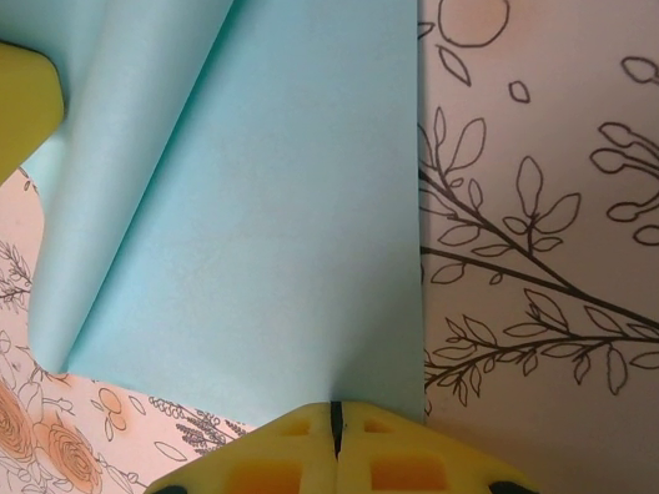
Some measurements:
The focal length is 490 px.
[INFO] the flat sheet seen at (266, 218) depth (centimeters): 8.7
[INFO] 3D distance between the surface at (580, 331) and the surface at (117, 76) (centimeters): 7.9
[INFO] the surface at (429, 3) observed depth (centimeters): 6.4
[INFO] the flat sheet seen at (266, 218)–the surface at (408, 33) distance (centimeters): 3.9
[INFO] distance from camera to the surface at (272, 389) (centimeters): 10.0
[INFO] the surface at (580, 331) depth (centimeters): 6.7
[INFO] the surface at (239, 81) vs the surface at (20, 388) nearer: surface at (239, 81)
